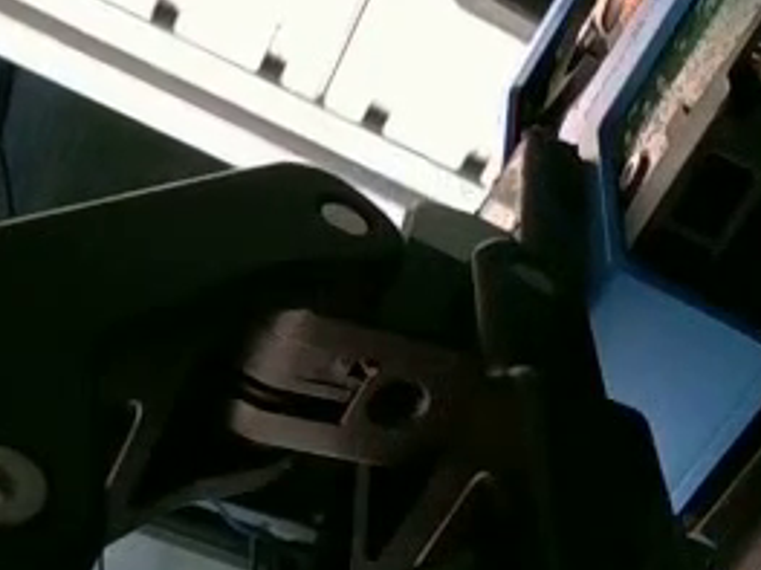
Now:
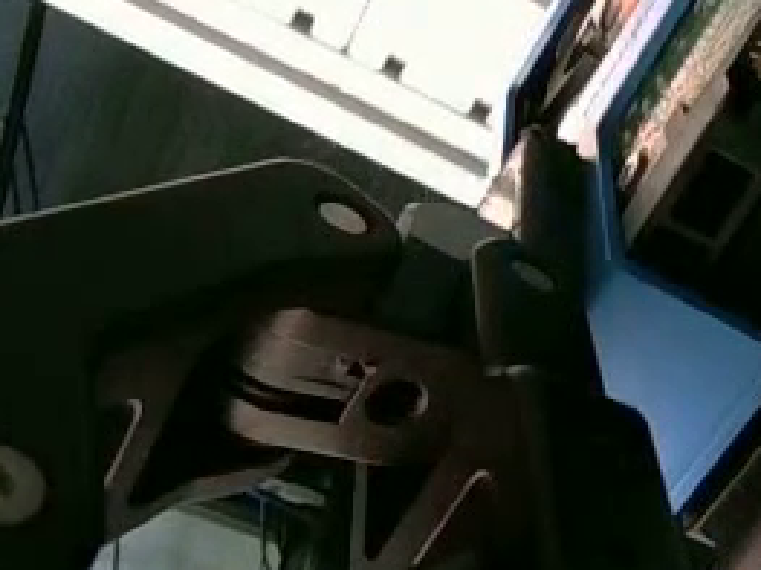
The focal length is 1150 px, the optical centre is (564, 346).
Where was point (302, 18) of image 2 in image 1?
[271, 64]
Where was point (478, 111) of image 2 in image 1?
[469, 166]
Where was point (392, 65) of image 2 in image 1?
[373, 115]
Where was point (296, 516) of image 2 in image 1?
[286, 553]
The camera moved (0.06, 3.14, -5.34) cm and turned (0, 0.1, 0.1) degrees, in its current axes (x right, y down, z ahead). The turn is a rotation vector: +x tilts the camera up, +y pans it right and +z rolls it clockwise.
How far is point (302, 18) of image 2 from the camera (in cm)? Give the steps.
Same point in image 1: (271, 64)
Lens distortion: small
Corrected for the turn = (271, 64) rotated by (0, -0.1, -0.1) degrees = (268, 64)
Shift in y = 64 - 18 = 46 px
Pixels from centre = 64 - 346 = -282 px
Depth = (focal length × move down - pixels from centre × move ahead) / shift = (1150 × 3.14 - (-282) × (-5.34)) / 46 = (3611 - 1505.88) / 46 = 2105.12 / 46 = 45.8 cm
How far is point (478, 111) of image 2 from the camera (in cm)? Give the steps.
Same point in image 1: (469, 166)
Lens distortion: small
Corrected for the turn = (469, 166) rotated by (0, -0.1, -0.1) degrees = (467, 166)
Shift in y = 166 - 111 = 55 px
Pixels from centre = 166 - 346 = -180 px
Depth = (focal length × move down - pixels from centre × move ahead) / shift = (1150 × 3.14 - (-180) × (-5.34)) / 55 = (3611 - 961.2) / 55 = 2649.8 / 55 = 48.2 cm
